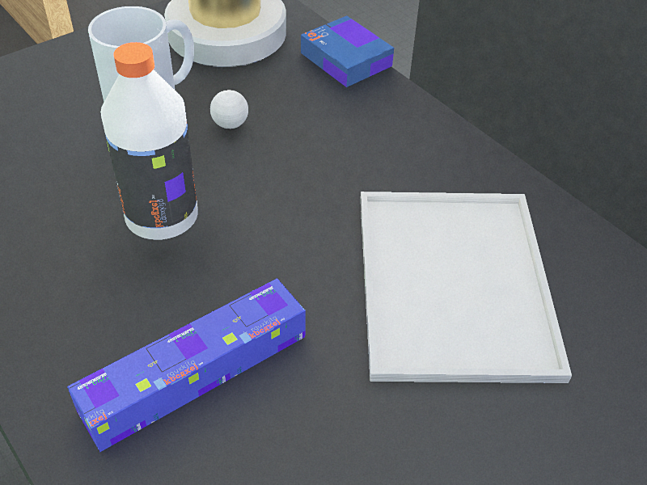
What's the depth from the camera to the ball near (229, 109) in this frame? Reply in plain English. I'd say 31.6 inches.
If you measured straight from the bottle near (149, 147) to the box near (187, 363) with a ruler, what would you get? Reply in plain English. The distance is about 7.1 inches.
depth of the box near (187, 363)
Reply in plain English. The depth is 23.0 inches.
